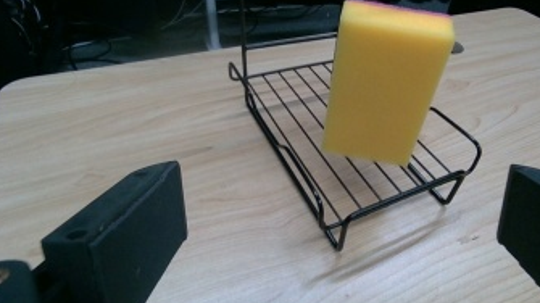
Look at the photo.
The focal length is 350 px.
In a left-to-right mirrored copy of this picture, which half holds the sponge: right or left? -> left
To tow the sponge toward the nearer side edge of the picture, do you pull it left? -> no
